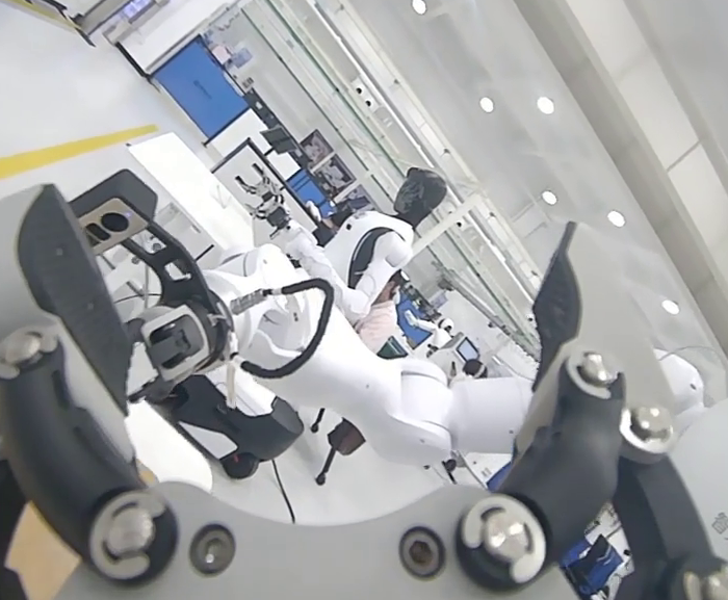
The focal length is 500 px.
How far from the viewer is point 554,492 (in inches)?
2.98

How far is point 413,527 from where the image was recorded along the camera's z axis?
68 millimetres

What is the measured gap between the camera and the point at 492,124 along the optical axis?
6.473 metres

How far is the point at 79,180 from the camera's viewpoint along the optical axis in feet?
8.534

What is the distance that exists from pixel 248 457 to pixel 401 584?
2.207 meters

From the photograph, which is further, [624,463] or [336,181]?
[336,181]

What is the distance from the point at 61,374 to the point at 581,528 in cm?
7.8

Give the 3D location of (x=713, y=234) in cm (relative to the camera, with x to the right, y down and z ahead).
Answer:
(360.0, -67.3, 530.1)

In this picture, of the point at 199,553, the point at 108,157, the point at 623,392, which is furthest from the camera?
the point at 108,157

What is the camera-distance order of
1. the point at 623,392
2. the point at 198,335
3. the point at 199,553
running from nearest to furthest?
the point at 199,553
the point at 623,392
the point at 198,335

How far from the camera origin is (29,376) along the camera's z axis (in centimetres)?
7.4

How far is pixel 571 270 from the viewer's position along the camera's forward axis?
0.350ft

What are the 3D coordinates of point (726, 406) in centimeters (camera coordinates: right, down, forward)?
(34.4, 10.0, 51.6)

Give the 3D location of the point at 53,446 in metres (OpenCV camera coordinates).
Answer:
(-0.045, 0.021, 0.072)

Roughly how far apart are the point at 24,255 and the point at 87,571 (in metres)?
0.051

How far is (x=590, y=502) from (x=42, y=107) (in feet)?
11.545

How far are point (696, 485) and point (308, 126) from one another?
262.20 inches

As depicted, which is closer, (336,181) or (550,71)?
(550,71)

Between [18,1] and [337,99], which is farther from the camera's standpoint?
[337,99]

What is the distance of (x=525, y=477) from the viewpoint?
78 millimetres

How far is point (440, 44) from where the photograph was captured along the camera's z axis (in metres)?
5.972

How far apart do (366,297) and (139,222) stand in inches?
61.64

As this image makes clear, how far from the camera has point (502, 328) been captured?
638.7cm
